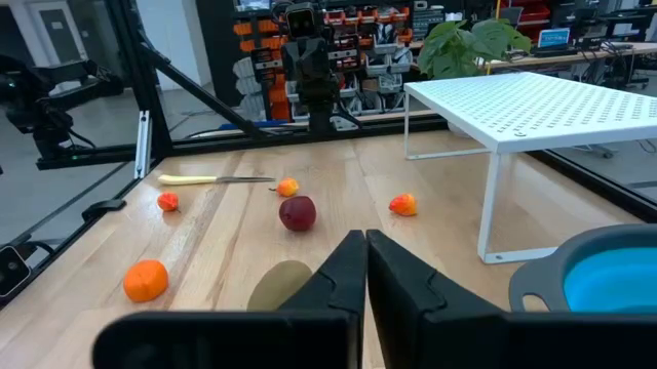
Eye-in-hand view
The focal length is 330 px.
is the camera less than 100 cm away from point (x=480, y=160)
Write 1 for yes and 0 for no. 1
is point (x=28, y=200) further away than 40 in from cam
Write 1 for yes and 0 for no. 1
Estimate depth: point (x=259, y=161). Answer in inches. 26.6 in
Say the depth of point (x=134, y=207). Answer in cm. 53.5 cm
